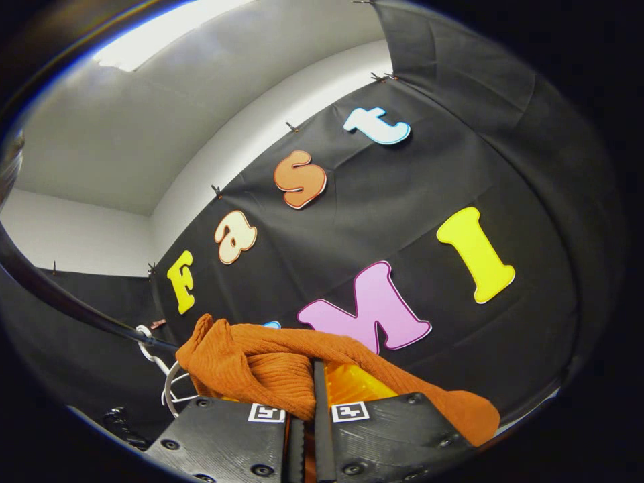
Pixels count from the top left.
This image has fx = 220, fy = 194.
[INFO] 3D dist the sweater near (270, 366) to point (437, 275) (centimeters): 56.9
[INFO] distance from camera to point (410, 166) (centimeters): 64.8
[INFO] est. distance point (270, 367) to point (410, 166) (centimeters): 74.3
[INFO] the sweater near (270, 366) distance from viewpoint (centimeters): 9.0
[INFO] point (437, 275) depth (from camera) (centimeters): 53.7
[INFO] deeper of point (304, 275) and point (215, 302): point (215, 302)
